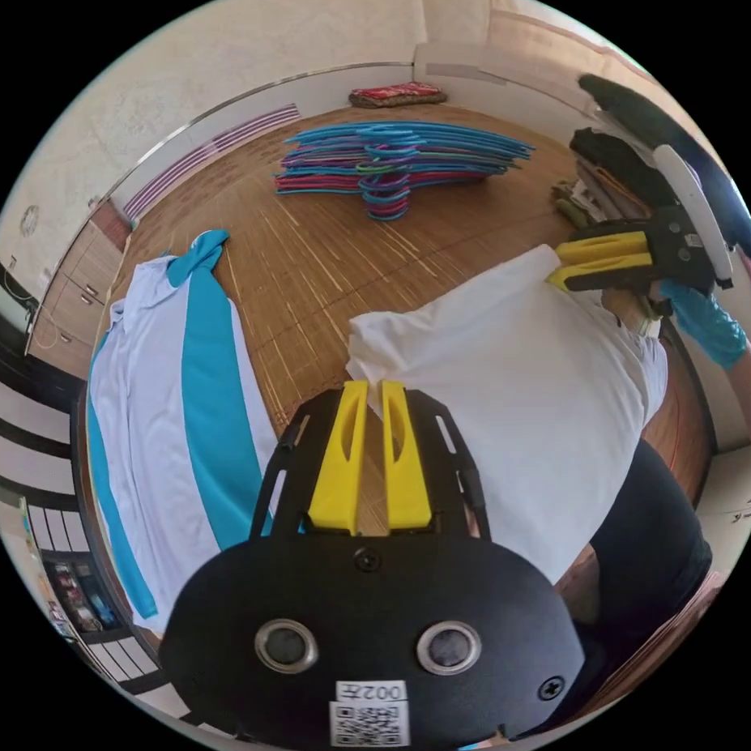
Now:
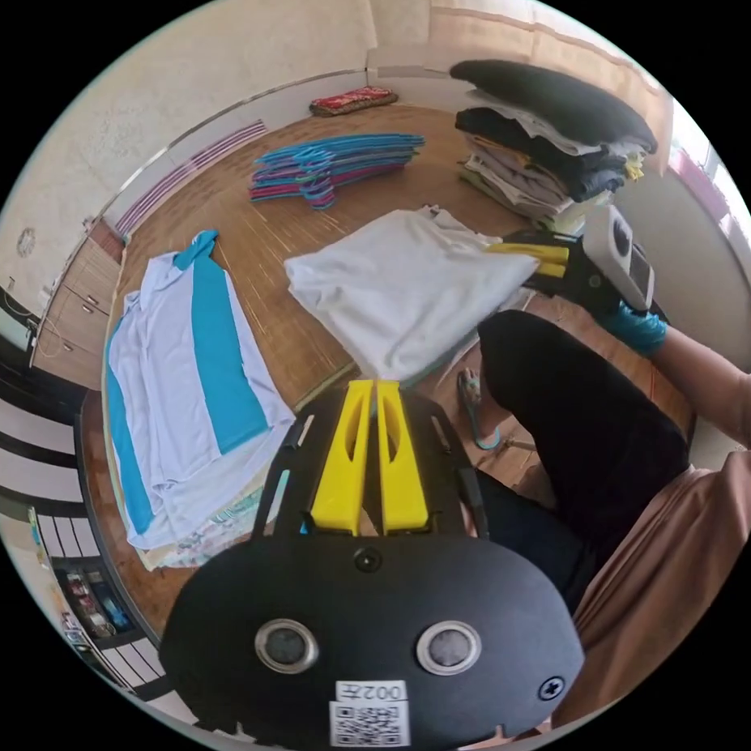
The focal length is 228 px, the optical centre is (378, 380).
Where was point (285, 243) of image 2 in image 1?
[329, 269]
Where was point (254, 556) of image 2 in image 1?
on the gripper
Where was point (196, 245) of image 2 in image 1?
[196, 251]
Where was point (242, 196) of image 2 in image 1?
[266, 186]
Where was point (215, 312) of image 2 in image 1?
[216, 378]
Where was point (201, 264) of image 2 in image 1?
[199, 281]
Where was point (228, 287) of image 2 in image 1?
[236, 335]
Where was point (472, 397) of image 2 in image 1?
hidden
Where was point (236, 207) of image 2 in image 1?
[257, 201]
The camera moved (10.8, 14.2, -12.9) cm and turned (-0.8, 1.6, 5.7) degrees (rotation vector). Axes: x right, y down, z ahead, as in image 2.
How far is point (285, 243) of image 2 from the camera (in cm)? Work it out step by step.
In image 1: (329, 269)
Lens distortion: too large to triangulate
Estimated depth ~ 39.6 cm
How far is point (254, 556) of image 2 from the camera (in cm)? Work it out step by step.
In image 1: it moves with the camera, so can't triangulate
Estimated depth ~ 4.3 cm
